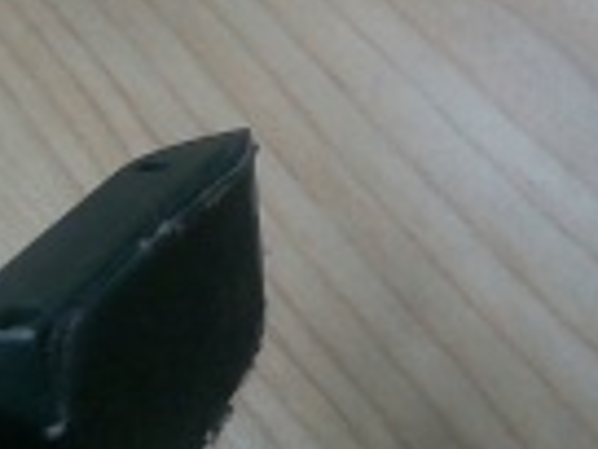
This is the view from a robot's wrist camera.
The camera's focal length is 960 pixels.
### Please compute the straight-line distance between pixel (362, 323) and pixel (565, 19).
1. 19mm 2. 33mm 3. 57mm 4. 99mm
3

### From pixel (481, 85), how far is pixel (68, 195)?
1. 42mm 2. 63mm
2

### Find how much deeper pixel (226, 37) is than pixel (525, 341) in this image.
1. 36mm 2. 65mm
1

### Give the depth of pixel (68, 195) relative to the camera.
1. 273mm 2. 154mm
2

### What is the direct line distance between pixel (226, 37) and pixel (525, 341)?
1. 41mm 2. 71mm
2

